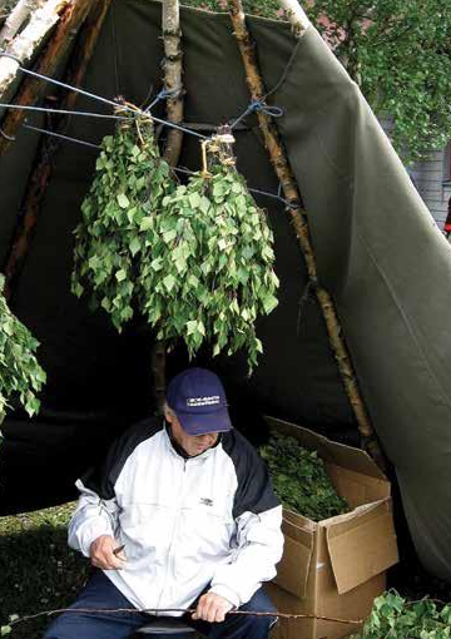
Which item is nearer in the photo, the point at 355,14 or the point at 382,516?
the point at 382,516

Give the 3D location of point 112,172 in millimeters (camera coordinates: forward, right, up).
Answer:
(3533, -386, 501)

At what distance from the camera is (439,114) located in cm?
1176

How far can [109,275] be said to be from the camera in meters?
3.56

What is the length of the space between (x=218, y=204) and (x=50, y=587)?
2249 millimetres

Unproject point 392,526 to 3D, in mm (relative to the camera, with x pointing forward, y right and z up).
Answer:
(4044, 672, -833)

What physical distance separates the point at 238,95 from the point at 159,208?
56 centimetres

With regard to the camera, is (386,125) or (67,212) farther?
(386,125)

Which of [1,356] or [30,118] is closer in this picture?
[1,356]

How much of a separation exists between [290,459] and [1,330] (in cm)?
183

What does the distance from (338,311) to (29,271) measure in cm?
131

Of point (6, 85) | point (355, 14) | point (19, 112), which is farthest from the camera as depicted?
point (355, 14)

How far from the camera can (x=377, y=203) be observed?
3.33 m

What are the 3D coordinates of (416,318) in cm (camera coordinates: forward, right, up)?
(338, 64, 0)

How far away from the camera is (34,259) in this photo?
422 cm

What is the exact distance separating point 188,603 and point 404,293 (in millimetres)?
1296

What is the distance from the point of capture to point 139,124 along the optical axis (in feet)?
11.7

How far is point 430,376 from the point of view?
11.2ft

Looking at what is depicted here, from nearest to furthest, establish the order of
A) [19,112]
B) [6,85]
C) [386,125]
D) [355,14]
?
[6,85]
[19,112]
[355,14]
[386,125]

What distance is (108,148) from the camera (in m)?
3.57

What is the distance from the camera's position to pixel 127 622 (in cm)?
344

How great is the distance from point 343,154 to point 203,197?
0.48 metres

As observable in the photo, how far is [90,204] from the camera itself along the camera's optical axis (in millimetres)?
3603
